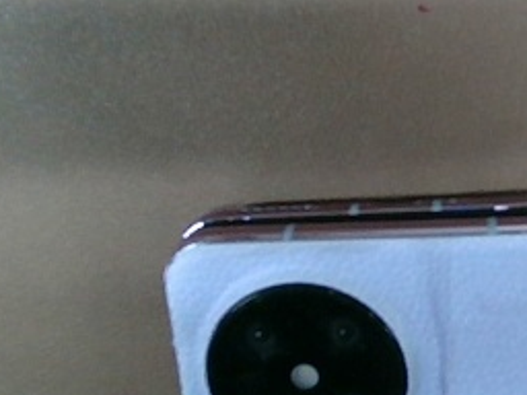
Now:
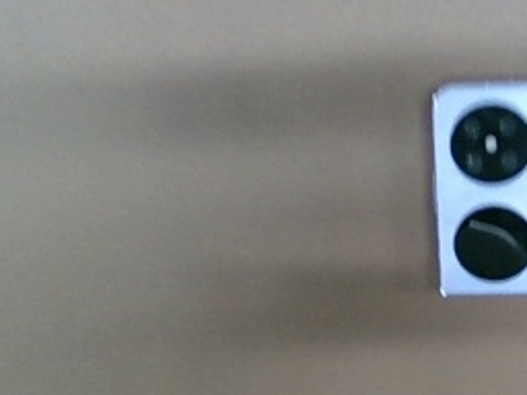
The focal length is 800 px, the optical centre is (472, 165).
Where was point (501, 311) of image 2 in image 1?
out of view
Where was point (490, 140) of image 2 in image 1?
[304, 367]
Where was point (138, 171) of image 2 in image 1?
out of view
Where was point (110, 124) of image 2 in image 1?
out of view
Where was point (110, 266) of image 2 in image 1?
out of view
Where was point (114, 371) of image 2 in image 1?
out of view
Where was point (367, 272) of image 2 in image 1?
out of view
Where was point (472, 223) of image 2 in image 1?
out of view
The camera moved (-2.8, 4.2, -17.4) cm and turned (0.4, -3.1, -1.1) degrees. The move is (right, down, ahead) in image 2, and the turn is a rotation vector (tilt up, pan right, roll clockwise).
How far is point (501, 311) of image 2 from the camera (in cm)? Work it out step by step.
In image 1: out of view, so can't triangulate
Depth ≈ 33.3 cm
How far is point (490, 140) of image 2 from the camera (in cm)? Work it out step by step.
In image 1: (304, 367)
Lens distortion: small
Corrected for the turn = (304, 367) rotated by (-0.4, 3.1, 1.1) degrees = (345, 368)
Shift in y = 368 - 140 = 228 px
Pixels from centre = 368 - 165 = 203 px
Depth = (focal length × move down - pixels from centre × move ahead) / shift = (800 × 4.2 - 203 × (-17.4)) / 228 = (3360 - (-3532.2)) / 228 = 6892.2 / 228 = 30.2 cm
